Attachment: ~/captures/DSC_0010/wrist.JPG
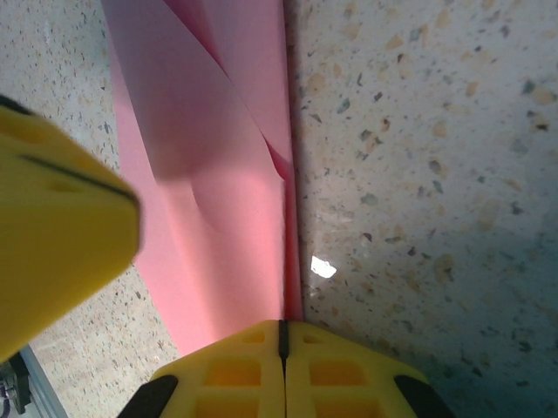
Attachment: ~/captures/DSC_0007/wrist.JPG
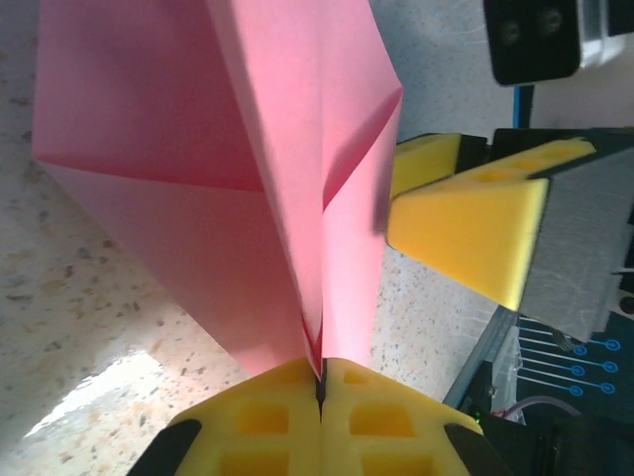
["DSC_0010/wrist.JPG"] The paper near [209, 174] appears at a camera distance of 3.9 inches.
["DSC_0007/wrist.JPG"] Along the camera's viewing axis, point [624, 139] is 4.2 inches out.
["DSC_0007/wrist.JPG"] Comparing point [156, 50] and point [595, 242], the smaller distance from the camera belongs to point [156, 50].
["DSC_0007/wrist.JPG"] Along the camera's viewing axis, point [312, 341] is 3.0 inches out.
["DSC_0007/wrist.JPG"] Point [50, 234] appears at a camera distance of 3.4 inches.
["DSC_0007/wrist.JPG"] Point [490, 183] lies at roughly 4.0 inches from the camera.
